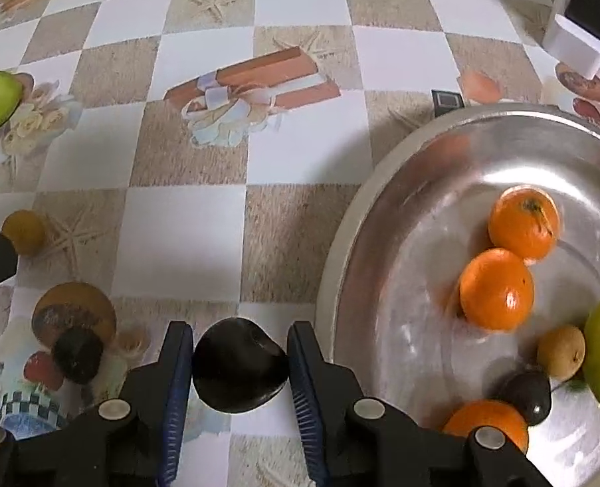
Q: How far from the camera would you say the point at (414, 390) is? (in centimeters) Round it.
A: I'd estimate 17 centimeters.
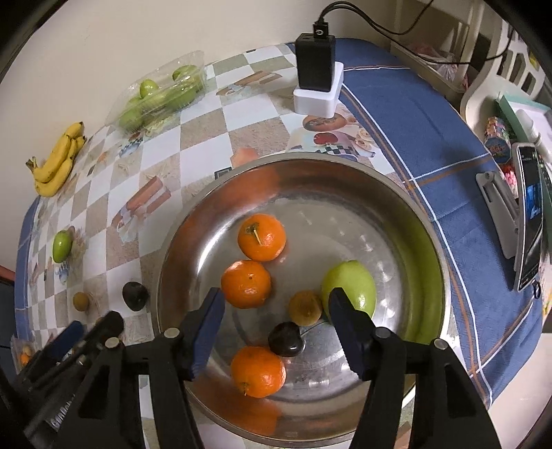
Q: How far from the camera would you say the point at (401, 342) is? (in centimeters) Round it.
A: I'd estimate 6 centimeters.
